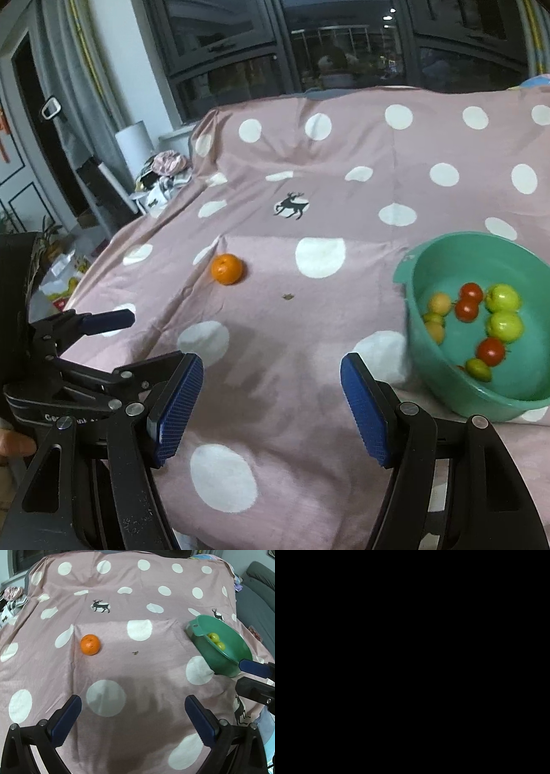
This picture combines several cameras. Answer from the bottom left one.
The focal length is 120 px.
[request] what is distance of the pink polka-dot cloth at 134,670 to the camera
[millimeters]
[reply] About 246 millimeters
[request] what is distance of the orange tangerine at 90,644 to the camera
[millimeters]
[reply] About 229 millimeters
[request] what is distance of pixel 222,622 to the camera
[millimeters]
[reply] About 327 millimeters
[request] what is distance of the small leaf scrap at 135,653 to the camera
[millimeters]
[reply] About 272 millimeters
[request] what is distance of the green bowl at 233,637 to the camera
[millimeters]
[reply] About 319 millimeters
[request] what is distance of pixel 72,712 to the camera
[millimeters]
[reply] About 85 millimeters
